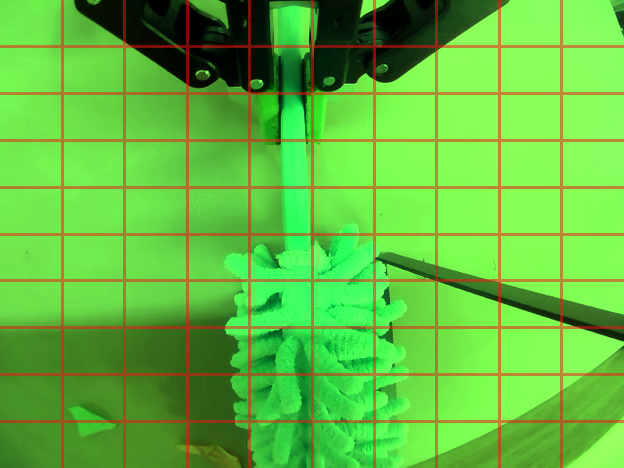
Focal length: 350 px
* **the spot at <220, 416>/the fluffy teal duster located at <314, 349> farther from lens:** the spot at <220, 416>
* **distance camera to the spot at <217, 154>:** 0.18 m
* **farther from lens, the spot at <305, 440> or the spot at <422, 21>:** the spot at <305, 440>
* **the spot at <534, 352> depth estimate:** 0.24 m
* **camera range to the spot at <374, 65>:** 0.10 m
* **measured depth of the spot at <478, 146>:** 0.22 m
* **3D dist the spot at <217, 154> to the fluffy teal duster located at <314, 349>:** 0.11 m
